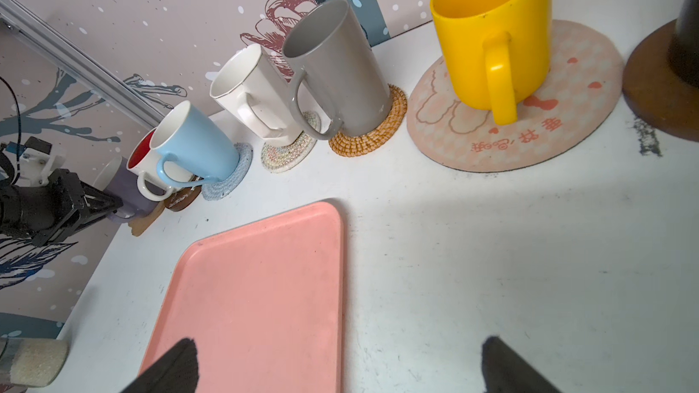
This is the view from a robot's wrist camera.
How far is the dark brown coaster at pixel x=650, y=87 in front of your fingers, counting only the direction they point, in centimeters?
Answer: 14.6 cm from the fingertips.
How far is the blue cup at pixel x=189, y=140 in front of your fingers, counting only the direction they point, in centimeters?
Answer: 31.8 cm from the fingertips.
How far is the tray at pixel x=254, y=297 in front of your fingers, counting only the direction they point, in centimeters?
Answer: 16.7 cm from the fingertips.
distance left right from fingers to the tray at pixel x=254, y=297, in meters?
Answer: Best guess: 0.090 m left.
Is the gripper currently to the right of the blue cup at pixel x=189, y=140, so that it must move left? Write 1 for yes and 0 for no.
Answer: 1
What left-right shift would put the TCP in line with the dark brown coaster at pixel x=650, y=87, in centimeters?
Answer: That's 22.2 cm right.
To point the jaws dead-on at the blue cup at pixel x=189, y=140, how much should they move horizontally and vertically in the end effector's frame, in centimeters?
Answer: It's 20.2 cm left and 3.4 cm down in the gripper's frame.
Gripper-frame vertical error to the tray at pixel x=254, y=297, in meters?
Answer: The up/down move of the end effector in its own frame that lines it up with the tray at pixel x=254, y=297 is 0.151 m down.
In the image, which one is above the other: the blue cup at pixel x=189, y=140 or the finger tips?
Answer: In the image, the blue cup at pixel x=189, y=140 is above the finger tips.
